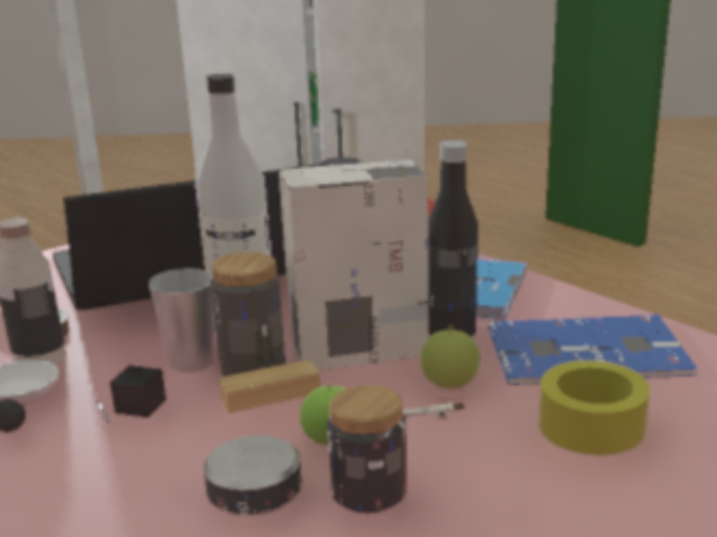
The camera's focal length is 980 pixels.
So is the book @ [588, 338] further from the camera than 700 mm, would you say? Yes
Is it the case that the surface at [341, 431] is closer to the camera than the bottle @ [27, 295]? Yes
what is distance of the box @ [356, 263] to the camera Depth: 1066 mm.
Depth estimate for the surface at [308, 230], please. Somewhere near 1041 mm.
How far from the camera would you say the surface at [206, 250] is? Approximately 1159 mm.
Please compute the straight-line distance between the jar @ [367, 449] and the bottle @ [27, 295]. The distance is about 476 mm.
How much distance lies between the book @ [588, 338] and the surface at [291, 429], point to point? About 377 mm, straight-line.
